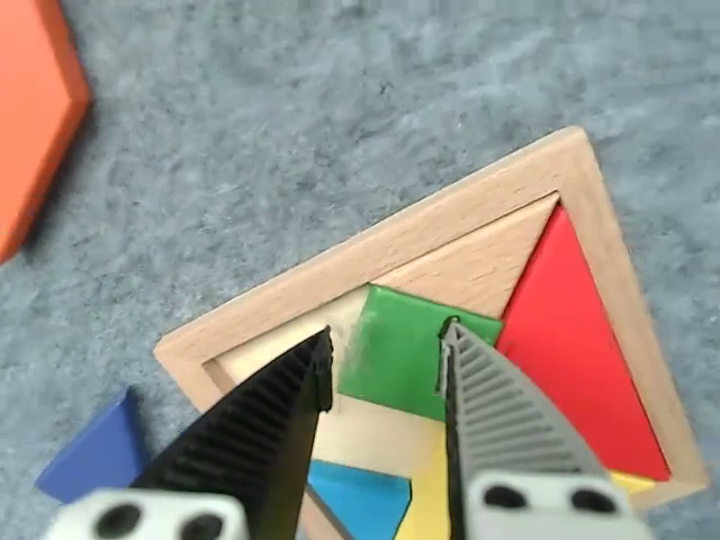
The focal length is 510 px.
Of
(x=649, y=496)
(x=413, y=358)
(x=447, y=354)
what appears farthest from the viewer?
(x=649, y=496)

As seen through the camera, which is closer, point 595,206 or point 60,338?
point 595,206

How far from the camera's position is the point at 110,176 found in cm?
12.7

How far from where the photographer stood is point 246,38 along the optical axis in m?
0.11

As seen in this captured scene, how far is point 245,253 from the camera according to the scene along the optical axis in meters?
0.13

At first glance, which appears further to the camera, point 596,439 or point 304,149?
point 596,439

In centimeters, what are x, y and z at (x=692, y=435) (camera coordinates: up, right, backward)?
(-4.7, 9.5, -14.5)

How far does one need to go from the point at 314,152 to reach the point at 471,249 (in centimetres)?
4.5

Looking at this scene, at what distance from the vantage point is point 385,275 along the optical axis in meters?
0.13

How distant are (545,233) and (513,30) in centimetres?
4.6

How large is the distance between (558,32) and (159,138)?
0.309 feet

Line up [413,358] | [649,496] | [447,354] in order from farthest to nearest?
1. [649,496]
2. [413,358]
3. [447,354]

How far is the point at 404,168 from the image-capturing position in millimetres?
124

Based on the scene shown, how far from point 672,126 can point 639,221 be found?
0.02m

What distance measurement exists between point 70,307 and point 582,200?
0.449 feet

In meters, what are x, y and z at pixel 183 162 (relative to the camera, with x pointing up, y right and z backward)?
(0.026, -0.043, -0.125)

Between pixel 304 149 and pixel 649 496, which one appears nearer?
pixel 304 149

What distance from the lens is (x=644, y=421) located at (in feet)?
0.47

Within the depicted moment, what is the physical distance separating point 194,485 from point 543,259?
9.0 cm

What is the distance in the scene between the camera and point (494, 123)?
0.391 ft

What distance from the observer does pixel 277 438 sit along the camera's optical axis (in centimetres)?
9.5

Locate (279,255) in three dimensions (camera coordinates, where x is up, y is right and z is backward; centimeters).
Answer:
(0.4, -2.1, -13.4)

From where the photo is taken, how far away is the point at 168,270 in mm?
137
